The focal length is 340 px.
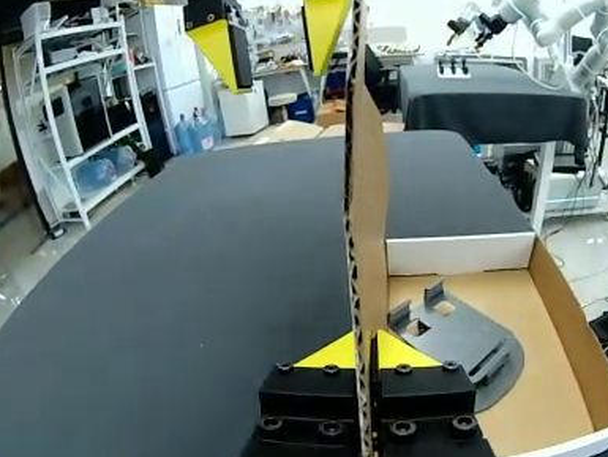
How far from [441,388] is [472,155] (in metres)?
0.524

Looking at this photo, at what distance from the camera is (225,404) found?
0.212 metres

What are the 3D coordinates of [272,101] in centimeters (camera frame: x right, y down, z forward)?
(-44.1, -158.1, 401.1)

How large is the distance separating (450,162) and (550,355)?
382 mm

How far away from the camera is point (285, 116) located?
405.1 centimetres

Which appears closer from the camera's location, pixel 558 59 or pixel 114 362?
pixel 114 362

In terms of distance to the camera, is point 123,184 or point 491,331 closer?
point 491,331

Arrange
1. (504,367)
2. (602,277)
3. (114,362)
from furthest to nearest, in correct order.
1. (602,277)
2. (114,362)
3. (504,367)

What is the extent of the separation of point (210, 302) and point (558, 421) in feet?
0.985

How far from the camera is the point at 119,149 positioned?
3.040 m

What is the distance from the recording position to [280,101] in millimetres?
3970

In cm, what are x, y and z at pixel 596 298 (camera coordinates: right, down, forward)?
(120.2, 32.0, 98.1)

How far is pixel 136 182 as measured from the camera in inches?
128.98

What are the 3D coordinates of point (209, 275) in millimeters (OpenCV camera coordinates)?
(-103, 51, 348)

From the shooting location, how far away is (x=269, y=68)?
414.5 cm

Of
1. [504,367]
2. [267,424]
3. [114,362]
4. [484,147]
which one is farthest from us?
[484,147]

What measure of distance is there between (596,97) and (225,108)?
376.3 centimetres

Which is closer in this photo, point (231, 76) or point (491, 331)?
point (231, 76)

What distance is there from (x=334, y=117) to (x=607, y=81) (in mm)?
2857

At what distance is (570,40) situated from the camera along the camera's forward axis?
1196 millimetres

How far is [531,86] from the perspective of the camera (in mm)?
1050

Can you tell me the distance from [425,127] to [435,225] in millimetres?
880

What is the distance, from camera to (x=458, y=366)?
79mm
